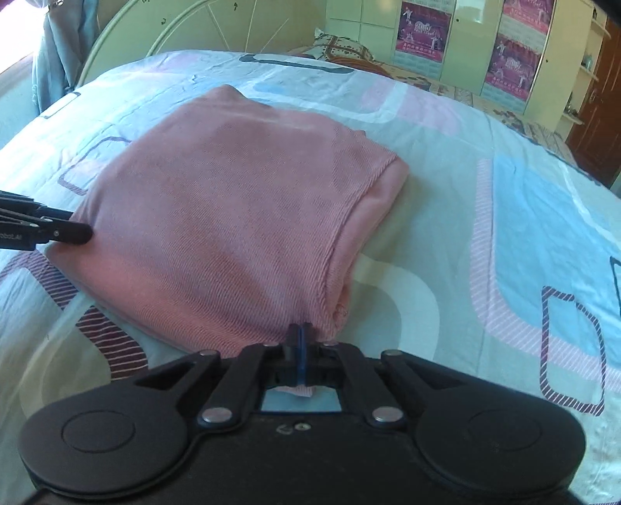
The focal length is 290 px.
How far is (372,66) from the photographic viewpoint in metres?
1.11

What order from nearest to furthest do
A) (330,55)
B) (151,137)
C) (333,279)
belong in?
(333,279)
(151,137)
(330,55)

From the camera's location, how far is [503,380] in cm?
15.1

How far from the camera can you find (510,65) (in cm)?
135.2

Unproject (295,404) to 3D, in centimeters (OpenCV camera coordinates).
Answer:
(-0.5, 7.5, 14.5)

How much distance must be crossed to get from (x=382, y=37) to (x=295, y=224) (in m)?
2.39

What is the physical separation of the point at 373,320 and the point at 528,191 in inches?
11.18

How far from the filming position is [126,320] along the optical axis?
169mm

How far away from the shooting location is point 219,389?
66 mm

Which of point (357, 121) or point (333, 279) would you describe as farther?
point (357, 121)

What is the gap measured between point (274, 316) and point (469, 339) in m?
0.13

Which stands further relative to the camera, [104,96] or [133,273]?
[104,96]

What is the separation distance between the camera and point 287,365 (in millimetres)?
96

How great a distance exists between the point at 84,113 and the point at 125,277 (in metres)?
0.47

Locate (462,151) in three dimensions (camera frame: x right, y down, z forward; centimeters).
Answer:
(20.0, -14.5, 30.9)

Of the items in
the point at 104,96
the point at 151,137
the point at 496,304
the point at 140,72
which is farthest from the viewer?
the point at 140,72

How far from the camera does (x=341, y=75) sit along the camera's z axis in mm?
441

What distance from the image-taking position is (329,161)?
0.23 m

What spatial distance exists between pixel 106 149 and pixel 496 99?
247.7 centimetres

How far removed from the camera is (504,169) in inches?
11.63

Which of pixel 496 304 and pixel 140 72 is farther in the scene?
pixel 140 72

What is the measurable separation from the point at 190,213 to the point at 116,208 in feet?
0.22

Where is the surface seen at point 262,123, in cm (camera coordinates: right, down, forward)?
(-4.1, -13.8, 25.5)
